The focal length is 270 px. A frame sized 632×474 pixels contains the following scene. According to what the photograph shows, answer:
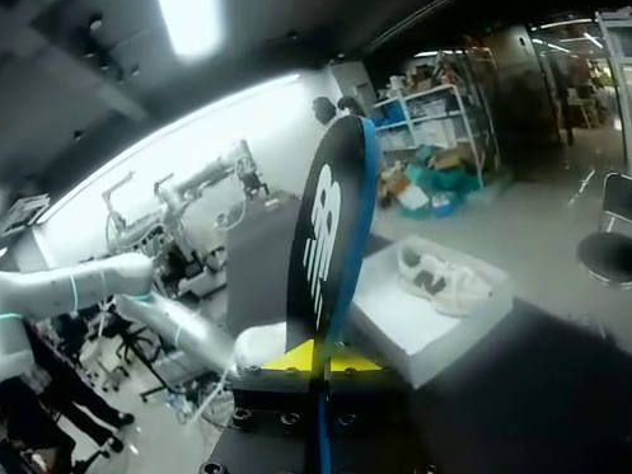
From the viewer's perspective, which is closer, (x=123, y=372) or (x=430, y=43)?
(x=123, y=372)

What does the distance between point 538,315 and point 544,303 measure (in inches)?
47.79

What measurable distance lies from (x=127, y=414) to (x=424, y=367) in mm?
2458

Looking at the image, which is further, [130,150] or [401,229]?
[130,150]

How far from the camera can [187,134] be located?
3997mm

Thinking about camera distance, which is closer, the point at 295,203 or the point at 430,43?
the point at 295,203

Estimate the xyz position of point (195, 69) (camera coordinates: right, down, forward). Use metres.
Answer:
(-2.032, -2.794, 3.510)

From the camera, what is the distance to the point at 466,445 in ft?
0.887

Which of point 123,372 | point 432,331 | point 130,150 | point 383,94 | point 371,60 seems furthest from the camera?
point 371,60

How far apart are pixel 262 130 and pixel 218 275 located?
260.2cm

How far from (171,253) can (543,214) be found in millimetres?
4788

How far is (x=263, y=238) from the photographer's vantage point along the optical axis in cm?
175.4

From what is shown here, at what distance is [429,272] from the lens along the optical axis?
0.600 meters

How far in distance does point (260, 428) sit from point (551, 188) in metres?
3.568

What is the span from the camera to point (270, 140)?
14.729ft

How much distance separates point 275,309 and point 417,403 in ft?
1.965

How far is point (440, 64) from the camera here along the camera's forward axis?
2.526 m

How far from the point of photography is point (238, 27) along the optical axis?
9.399 feet

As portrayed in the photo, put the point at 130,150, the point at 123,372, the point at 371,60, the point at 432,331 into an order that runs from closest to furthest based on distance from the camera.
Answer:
1. the point at 432,331
2. the point at 123,372
3. the point at 130,150
4. the point at 371,60

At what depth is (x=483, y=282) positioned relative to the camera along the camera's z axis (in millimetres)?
501

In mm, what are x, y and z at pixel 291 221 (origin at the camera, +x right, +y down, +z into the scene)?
(-167, -105, 1844)

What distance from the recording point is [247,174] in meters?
1.581

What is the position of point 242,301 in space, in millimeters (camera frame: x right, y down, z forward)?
(-297, 258, 1030)
